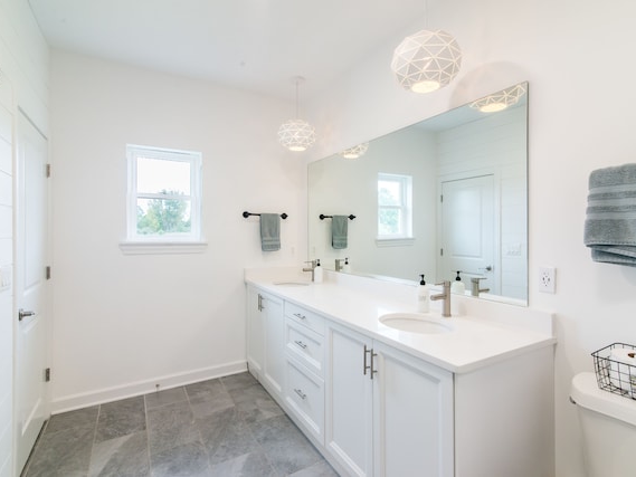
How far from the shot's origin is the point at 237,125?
10.5 ft

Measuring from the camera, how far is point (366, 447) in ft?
5.20

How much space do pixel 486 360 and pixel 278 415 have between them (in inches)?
68.9

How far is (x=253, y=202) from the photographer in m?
3.27

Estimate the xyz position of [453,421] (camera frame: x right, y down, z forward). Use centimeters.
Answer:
(48, 65, 116)

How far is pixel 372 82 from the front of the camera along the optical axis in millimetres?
2536

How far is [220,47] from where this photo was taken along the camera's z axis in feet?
8.21

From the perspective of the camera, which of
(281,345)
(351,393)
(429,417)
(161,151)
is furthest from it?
(161,151)

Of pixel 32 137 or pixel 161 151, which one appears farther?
pixel 161 151

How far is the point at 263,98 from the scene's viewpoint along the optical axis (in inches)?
131

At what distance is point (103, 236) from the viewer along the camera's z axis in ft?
8.89

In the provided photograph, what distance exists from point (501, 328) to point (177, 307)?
2545 mm

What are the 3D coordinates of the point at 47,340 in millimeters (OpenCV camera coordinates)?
(-1941, 733, 2500)

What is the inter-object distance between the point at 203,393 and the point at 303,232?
5.58 ft

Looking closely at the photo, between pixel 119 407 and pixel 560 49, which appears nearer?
pixel 560 49

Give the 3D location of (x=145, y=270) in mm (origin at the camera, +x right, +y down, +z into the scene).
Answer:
(-1434, 271, 2867)

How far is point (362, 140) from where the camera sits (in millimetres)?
2675

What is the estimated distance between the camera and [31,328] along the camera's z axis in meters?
2.16

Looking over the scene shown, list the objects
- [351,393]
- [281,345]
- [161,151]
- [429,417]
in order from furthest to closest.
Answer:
[161,151]
[281,345]
[351,393]
[429,417]

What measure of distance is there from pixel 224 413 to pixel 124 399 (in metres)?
0.90

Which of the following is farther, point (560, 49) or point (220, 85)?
point (220, 85)

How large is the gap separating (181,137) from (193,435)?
7.63 feet

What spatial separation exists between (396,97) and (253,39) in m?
1.09
